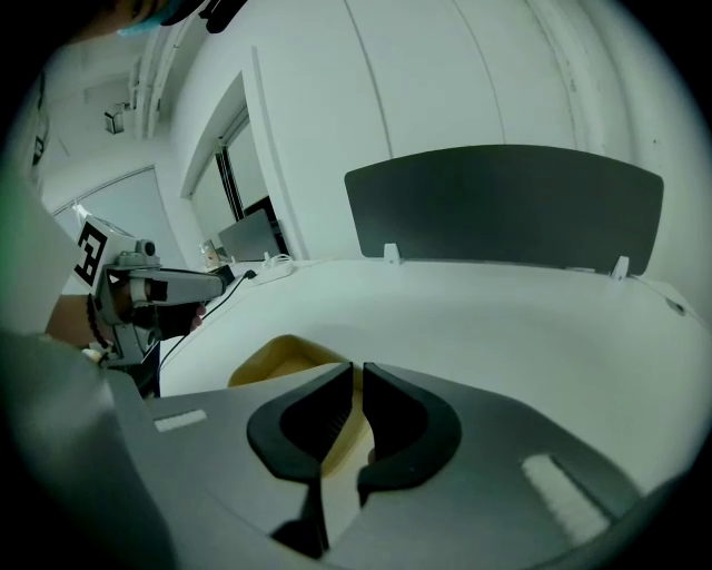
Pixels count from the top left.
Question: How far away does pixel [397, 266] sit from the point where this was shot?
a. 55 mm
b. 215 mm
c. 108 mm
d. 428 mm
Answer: d.

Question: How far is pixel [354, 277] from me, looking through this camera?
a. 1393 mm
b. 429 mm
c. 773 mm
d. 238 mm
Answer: b.

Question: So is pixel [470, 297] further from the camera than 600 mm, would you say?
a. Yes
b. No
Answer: b.

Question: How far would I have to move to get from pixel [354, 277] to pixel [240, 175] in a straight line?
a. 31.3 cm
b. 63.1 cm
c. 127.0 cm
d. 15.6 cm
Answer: c.

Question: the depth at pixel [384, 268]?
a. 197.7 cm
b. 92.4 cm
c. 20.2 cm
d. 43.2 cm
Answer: d.

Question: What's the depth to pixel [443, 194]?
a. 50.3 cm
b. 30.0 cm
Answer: b.

